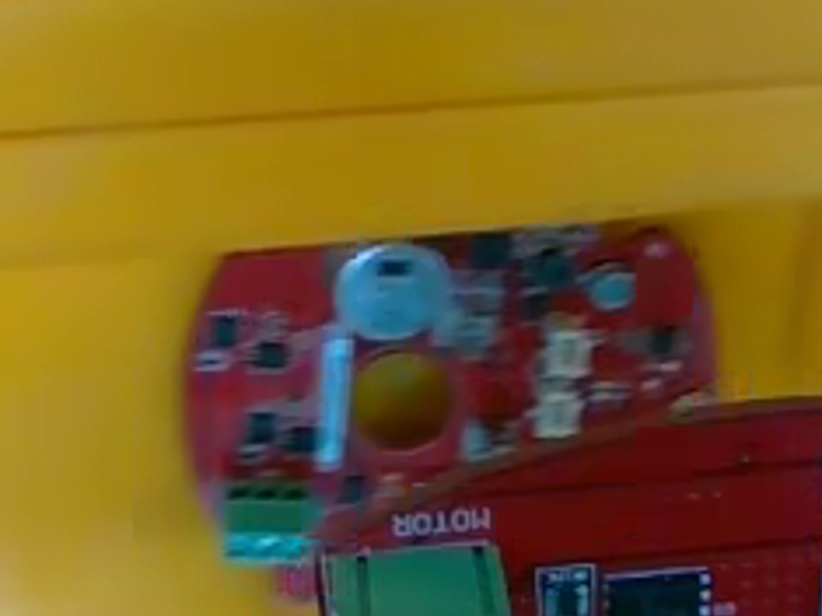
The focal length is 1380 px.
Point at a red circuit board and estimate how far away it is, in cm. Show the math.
Position in the image: (274, 365)
Endpoints: (187, 395), (713, 349)
Span in the image = sqrt((713 - 187)^2 + (395 - 349)^2) = 528 px
Real span: about 9.0 cm
Distance from the camera = focal length * real span / span in the image = 1380 * 9.0 / 528 = 23.5 cm
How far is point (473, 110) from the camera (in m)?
0.15
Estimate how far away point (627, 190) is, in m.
0.16
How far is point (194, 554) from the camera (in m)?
0.25
